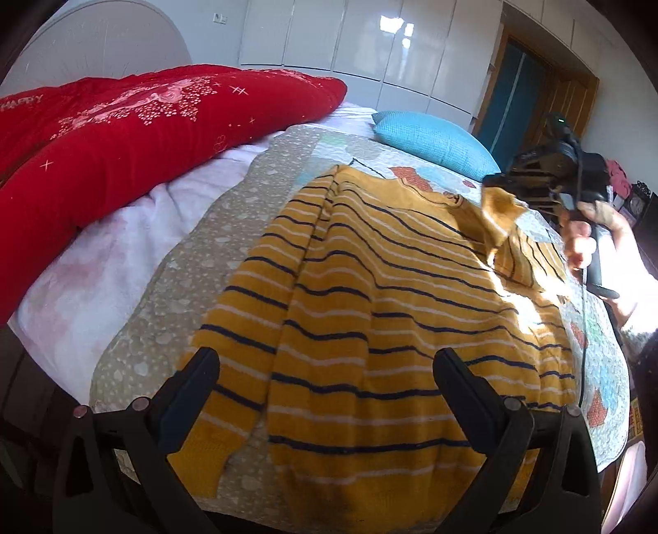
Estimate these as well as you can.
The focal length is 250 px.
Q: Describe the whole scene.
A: A striped yellow top is spread out on a bed, with black gripper jaws in the foreground. A large red bedding item with a floral design lies to the left, and a blue pillow sits farther back. On the right, a hand holds a black device, and white cabinets and a wooden door are in the background.
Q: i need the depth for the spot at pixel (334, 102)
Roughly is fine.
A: 34 in.
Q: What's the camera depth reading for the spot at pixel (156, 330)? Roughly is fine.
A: 7 in.
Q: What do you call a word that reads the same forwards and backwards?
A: It is called a palindrome.
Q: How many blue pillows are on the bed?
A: There is one blue pillow on the bed.
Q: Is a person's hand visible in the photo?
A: Yes, on the right side.
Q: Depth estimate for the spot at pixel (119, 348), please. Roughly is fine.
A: 6 in.
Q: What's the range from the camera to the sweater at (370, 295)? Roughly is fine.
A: 9 in.
